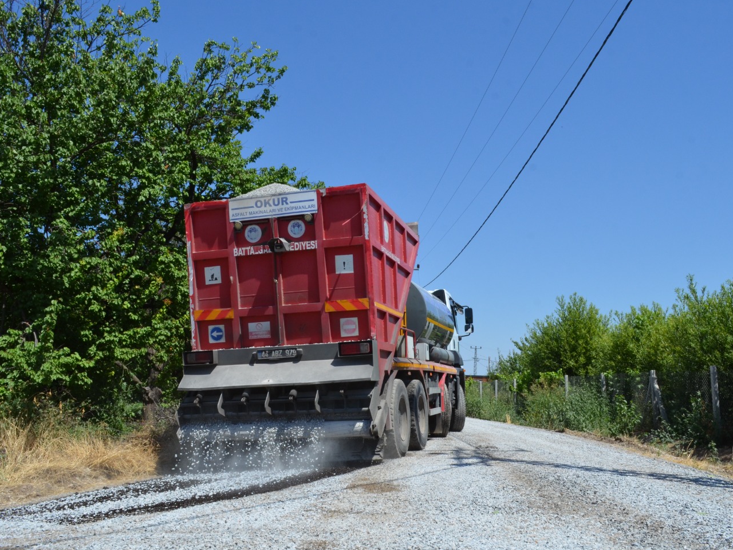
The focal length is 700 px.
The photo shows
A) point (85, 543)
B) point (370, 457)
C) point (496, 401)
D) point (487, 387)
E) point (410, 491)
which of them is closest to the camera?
point (85, 543)

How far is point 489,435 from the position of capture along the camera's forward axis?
1449cm

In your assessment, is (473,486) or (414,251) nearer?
(473,486)

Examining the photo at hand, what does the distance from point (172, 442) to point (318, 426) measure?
12.2 feet

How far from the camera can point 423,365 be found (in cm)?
1140

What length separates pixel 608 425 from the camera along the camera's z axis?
16.9 metres

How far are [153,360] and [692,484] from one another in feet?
28.5

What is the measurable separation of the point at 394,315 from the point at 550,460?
9.51ft

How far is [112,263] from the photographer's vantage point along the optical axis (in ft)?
35.0

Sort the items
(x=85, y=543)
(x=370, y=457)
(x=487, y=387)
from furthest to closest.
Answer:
(x=487, y=387) > (x=370, y=457) > (x=85, y=543)

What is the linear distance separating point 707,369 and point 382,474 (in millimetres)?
9277

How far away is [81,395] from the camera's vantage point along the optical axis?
11239 mm

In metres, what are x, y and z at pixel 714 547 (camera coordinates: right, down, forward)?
(2.38, 1.86, 4.77)

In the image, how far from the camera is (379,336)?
904 cm

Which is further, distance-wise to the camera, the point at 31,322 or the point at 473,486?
the point at 31,322

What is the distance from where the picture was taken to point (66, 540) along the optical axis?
17.5ft

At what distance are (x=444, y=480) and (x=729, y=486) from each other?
3156 mm

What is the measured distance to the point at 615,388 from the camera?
18.0 metres

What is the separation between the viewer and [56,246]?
32.2 ft

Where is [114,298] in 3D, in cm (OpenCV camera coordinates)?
(-379, 35, 1051)

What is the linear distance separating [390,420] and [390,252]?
7.93ft

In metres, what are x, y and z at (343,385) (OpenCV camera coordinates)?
(-0.28, 1.33, 8.41)
